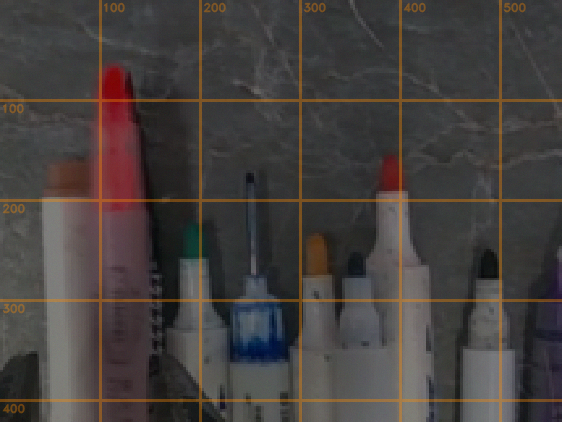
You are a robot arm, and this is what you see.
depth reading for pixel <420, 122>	17.4 centimetres
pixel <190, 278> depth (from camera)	16.7 centimetres
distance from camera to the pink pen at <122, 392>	16.5 centimetres
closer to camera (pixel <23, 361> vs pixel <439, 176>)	Pixel <23, 361>
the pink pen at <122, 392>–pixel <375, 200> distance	6.0 centimetres
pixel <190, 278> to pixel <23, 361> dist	4.1 centimetres
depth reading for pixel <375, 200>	17.3 centimetres
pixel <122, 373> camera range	16.5 centimetres
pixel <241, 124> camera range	17.5 centimetres
